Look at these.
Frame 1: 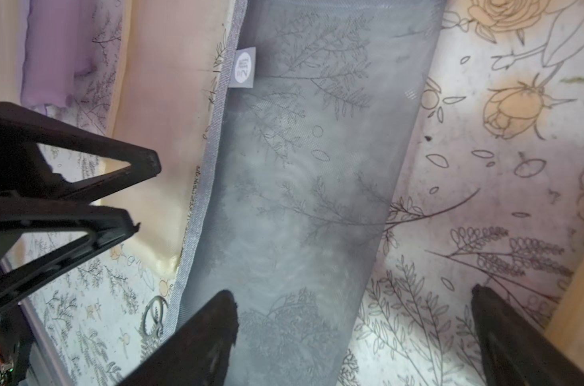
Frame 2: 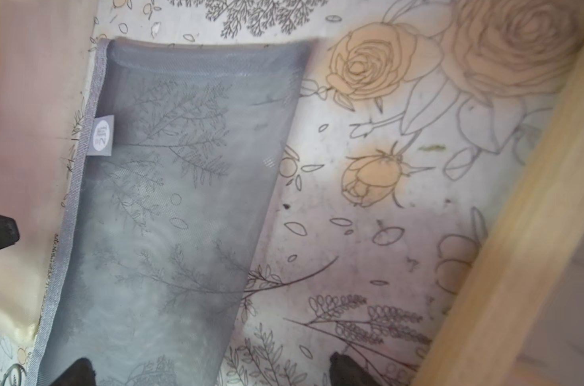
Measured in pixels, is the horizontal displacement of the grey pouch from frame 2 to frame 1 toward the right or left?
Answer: Right
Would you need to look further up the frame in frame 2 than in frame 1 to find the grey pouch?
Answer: No
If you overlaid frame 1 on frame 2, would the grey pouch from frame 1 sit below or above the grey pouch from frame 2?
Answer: Above
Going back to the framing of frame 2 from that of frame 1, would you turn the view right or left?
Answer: Right
